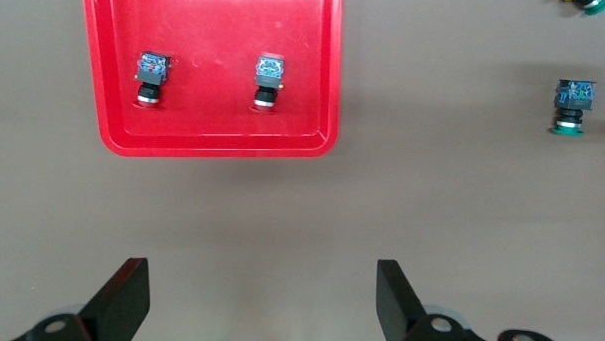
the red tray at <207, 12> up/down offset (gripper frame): up: 17.8 cm
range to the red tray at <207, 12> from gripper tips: 42.9 cm
